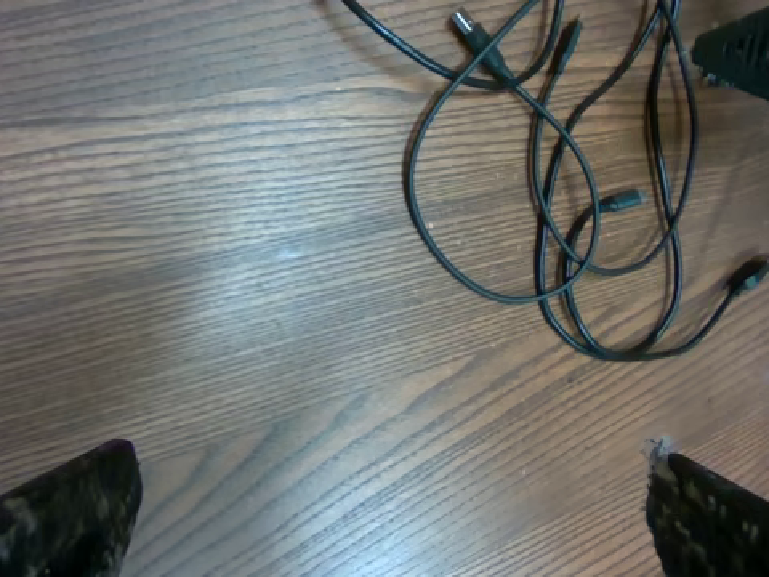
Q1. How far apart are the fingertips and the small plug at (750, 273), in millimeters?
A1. around 393 millimetres

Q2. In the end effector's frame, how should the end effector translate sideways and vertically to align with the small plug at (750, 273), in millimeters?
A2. 260 millimetres right / 87 millimetres down

